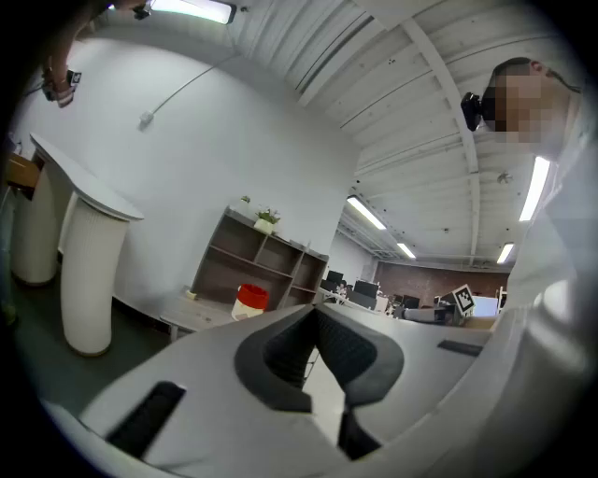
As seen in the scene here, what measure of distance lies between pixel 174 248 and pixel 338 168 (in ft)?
5.36

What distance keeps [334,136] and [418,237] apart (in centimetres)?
323.0

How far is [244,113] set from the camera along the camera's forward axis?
0.90 metres

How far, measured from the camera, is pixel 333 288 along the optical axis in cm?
359.3

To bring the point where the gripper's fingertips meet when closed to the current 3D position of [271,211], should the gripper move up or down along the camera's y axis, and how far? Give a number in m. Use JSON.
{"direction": "up", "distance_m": 0.237}

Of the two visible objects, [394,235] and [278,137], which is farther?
[394,235]

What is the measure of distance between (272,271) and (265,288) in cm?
15.6

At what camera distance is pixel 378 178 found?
2054 millimetres

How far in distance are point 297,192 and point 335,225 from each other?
51.6 cm

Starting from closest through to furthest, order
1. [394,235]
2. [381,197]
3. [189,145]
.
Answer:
[189,145] < [381,197] < [394,235]

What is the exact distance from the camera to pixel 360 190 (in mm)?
2526

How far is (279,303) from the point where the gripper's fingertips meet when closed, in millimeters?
1081

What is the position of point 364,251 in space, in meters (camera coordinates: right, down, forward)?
(2.249, 0.589, 4.934)

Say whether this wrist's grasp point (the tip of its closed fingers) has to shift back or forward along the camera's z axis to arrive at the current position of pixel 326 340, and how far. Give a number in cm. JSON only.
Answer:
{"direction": "back", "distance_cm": 2.5}

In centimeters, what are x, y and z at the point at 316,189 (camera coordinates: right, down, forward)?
(11.7, -43.7, 127.4)

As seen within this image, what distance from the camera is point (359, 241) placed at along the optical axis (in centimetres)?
435.3

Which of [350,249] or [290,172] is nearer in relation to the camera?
[290,172]

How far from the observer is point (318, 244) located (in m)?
1.28

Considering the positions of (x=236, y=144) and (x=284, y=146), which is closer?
(x=236, y=144)

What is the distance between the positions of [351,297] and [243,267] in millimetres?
3077

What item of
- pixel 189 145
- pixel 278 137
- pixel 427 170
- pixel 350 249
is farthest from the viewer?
pixel 350 249

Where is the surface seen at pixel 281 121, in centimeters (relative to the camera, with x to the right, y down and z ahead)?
(-20.3, -104.8, 108.0)

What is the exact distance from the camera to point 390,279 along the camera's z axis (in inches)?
178.99

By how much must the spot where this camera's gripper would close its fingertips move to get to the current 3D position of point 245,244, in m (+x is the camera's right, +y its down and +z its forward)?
(-0.421, 0.007, 0.842)

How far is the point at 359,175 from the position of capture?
7.192ft

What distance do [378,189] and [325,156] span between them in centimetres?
142.8

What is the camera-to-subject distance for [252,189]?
0.97 m
